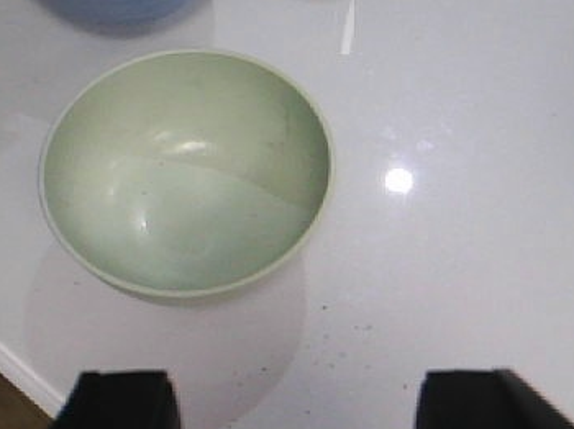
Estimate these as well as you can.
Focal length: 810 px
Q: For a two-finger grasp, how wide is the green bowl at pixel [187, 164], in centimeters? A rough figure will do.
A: Roughly 13 cm.
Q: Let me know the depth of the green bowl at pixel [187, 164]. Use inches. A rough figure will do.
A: The green bowl at pixel [187, 164] sits about 16 in away.
